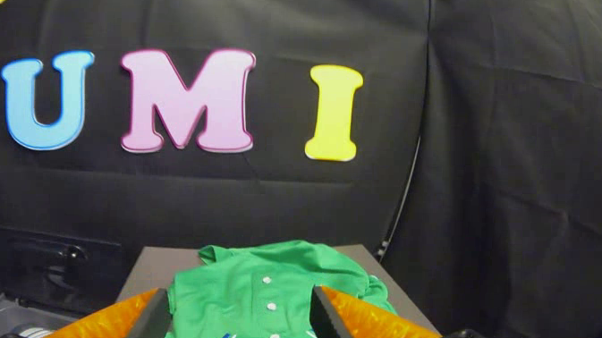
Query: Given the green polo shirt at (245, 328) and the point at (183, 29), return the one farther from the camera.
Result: That's the point at (183, 29).
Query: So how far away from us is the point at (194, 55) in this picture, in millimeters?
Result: I'd say 664 millimeters.
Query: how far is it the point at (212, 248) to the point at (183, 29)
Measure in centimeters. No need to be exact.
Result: Straight line: 62 centimeters.
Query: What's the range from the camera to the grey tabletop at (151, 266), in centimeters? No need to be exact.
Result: 36 centimeters.
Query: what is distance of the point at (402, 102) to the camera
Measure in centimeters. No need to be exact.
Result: Maybe 86 centimeters.
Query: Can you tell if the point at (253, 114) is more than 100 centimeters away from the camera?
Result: No
